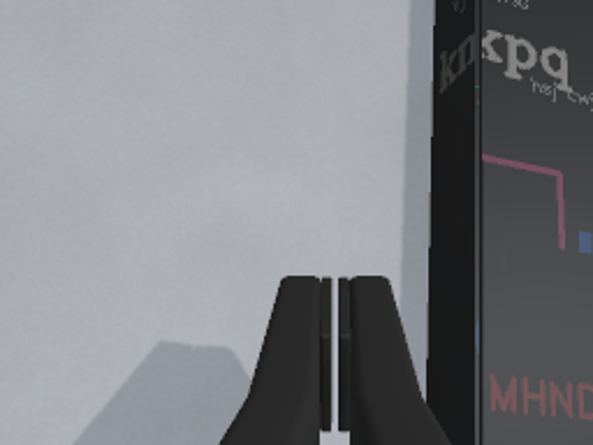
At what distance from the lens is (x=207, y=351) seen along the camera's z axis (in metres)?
0.14

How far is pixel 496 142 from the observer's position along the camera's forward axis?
143 millimetres

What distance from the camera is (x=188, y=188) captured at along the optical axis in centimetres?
14.5

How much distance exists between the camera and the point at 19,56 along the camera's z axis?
143mm

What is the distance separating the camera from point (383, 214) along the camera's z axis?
155mm

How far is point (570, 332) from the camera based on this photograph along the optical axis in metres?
0.14
